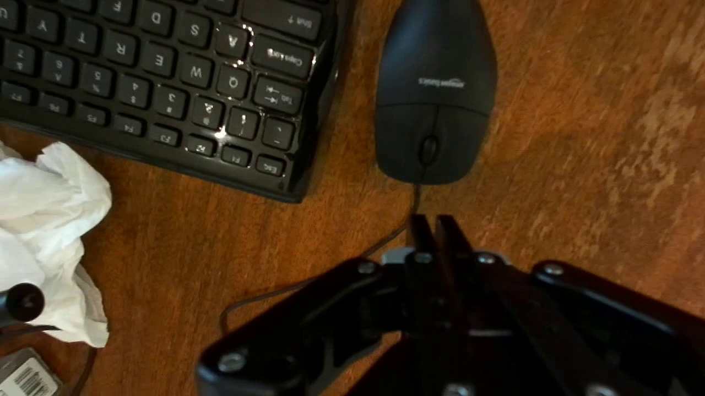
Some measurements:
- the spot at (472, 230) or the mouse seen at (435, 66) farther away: the spot at (472, 230)
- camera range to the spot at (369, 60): 222 millimetres
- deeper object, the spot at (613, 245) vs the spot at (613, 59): the spot at (613, 245)
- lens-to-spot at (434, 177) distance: 226 millimetres
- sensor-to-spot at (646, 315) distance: 99 millimetres
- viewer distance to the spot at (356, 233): 256 millimetres
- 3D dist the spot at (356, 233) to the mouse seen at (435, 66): 112 millimetres
